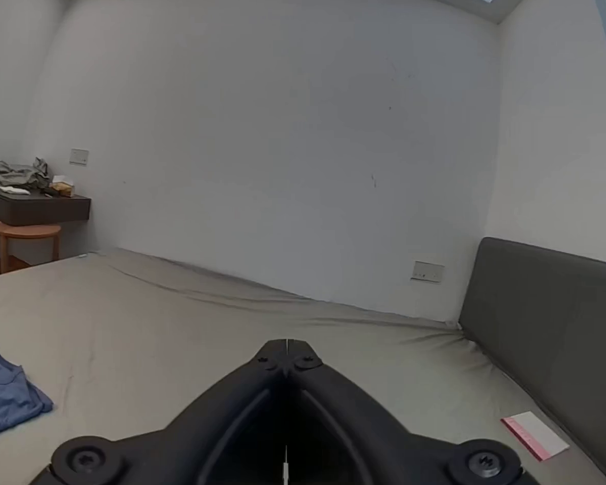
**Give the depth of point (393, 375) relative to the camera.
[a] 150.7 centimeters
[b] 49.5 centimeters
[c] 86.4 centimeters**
[c]

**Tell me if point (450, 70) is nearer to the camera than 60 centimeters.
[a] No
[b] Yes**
[a]

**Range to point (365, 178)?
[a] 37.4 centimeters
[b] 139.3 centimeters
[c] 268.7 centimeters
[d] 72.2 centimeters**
[b]

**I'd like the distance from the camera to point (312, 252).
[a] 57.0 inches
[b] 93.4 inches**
[a]

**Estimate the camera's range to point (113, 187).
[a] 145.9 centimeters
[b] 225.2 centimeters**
[a]

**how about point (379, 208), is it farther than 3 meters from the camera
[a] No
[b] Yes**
[a]

